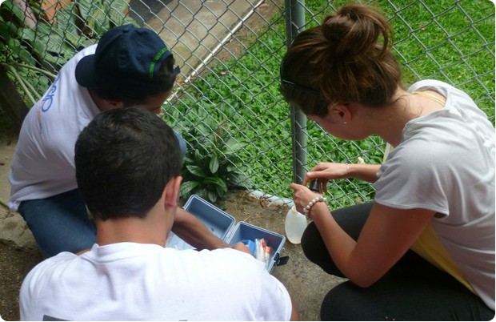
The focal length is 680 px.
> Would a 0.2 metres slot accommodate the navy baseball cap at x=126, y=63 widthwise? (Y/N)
Y
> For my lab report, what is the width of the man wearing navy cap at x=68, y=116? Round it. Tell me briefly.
Roughly 0.6 metres.
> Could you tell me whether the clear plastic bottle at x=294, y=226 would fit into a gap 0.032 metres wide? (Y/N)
N
